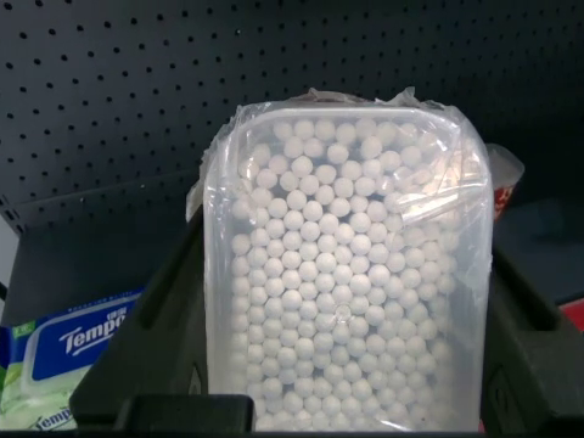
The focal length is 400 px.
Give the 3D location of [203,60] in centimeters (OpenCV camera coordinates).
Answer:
(-9.7, -17.3, 44.0)

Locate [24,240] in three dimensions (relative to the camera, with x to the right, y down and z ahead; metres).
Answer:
(-0.333, 0.027, 0.503)

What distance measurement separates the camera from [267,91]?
1.590 ft

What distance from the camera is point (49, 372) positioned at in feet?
1.028

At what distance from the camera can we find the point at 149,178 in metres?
0.515

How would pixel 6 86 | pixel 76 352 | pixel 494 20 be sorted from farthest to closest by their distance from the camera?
pixel 494 20
pixel 6 86
pixel 76 352

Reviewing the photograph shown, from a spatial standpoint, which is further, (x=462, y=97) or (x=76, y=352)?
(x=462, y=97)

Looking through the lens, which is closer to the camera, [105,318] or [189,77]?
[105,318]

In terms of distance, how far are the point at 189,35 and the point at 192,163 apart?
0.517ft

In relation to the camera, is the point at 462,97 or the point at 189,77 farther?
the point at 462,97

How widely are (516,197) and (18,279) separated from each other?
0.624 meters

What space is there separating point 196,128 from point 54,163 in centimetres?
16.7

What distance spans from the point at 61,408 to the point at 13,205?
28.8cm

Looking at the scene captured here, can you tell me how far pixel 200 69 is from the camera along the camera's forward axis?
1.459 feet

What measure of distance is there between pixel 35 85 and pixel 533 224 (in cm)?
58.8

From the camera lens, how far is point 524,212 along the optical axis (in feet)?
1.684

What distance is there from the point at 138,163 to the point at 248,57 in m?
0.187

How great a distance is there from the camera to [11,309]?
428mm

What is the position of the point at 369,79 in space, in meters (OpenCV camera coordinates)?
(0.098, -0.177, 0.510)

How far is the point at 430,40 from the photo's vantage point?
0.498 metres

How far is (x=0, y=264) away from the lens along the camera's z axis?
59.23 inches

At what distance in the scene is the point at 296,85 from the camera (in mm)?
489

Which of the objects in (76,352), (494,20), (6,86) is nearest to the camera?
(76,352)
